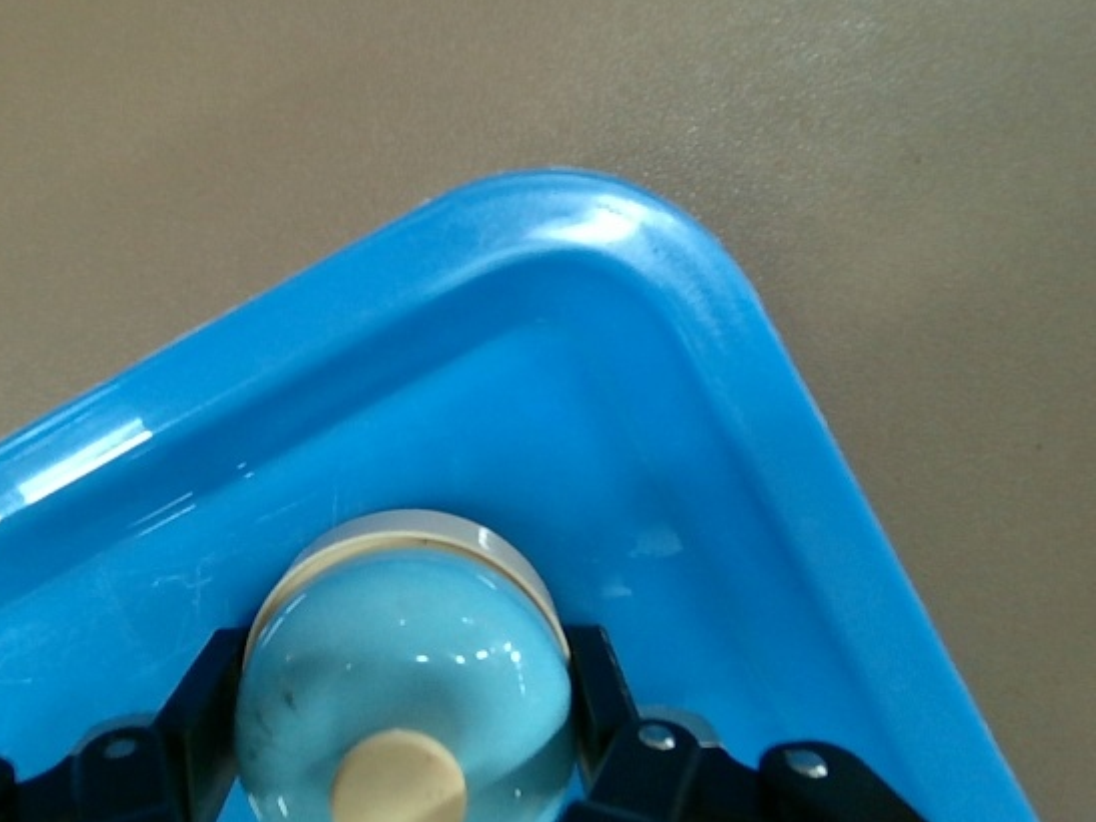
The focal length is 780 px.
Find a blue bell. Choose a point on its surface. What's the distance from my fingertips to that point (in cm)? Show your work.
Where the fingertips would meet: pixel (408, 658), depth ≈ 16.4 cm
Blue bell: pixel (405, 674), depth ≈ 11.8 cm
Ahead = object depth - fingertip depth = 11.8 - 16.4 = -4.6 cm
Right of the fingertips ≈ 0.3 cm
Down from the fingertips ≈ -1.4 cm
Total distance = √(ahead² + right² + down²) = √((-4.6)² + 0.3² + (-1.4)²) = 4.8 cm
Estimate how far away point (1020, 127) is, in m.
0.151
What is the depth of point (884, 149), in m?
0.152
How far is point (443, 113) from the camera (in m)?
0.155
